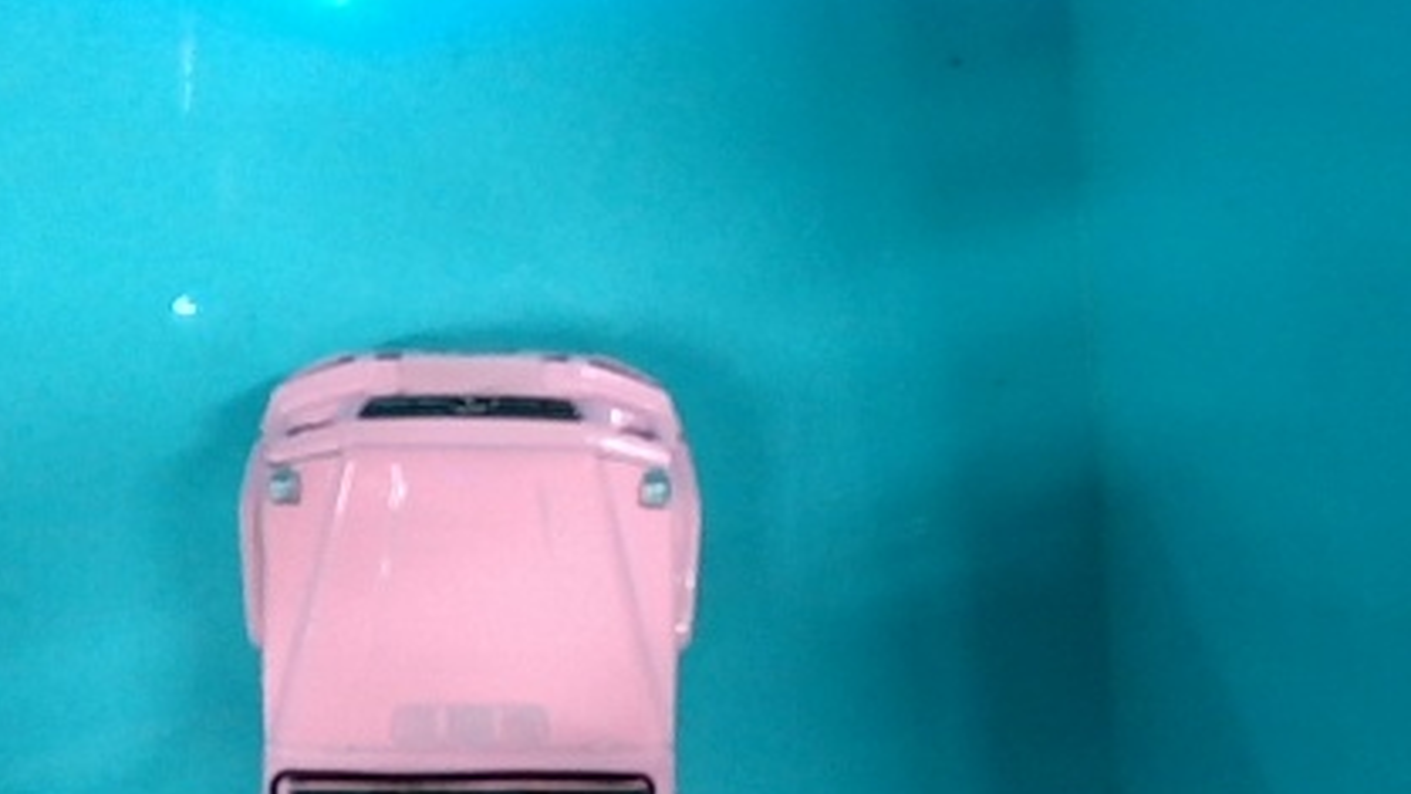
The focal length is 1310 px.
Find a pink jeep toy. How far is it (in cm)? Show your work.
Location: (467, 528)
Edge pixels: (254, 636), (686, 636)
Size in the image = 686 − 254 = 432 px
True size ≈ 4.9 cm
Distance = focal length × true size / size in the image = 1310 × 4.9 / 432 = 14.9 cm
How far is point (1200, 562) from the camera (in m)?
0.165
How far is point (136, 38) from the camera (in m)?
0.141
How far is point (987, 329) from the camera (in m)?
0.167
